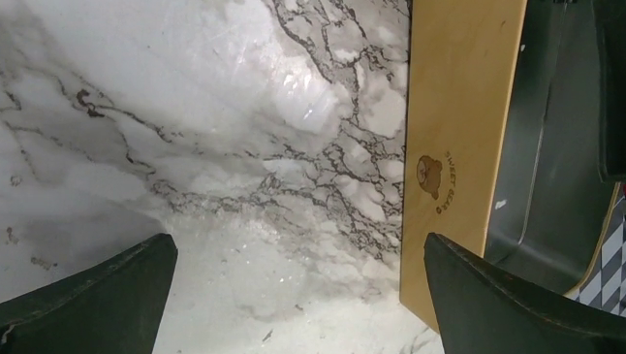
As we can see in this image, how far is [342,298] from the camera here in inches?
8.47

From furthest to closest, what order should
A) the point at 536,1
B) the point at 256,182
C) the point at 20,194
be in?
the point at 536,1, the point at 256,182, the point at 20,194

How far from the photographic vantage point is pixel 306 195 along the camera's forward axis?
0.181 metres

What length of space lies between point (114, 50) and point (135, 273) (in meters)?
0.065

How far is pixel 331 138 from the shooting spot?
17.8cm

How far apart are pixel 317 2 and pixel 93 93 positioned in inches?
3.24

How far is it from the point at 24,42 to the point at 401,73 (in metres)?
0.138

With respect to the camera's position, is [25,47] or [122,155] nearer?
[25,47]

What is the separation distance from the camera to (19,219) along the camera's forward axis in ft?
0.413

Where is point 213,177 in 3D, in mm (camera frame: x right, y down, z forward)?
(-36, 0, 155)

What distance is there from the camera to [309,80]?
163 millimetres

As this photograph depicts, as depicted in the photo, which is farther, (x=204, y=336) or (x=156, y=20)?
(x=204, y=336)

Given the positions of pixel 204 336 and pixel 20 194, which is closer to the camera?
pixel 20 194

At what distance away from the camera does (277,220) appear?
6.96 inches

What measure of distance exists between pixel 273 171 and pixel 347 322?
104 millimetres

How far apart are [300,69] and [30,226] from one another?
10.4 cm

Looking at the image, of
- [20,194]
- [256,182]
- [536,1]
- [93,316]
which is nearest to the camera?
[93,316]

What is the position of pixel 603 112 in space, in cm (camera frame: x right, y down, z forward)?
(12.9, -2.8, 18.4)

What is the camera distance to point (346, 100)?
176 mm

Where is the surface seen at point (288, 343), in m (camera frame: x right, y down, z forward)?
(-0.012, 0.083, 0.205)

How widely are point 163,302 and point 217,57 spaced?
83 millimetres

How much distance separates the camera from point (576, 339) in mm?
62

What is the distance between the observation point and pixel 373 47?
0.174 m
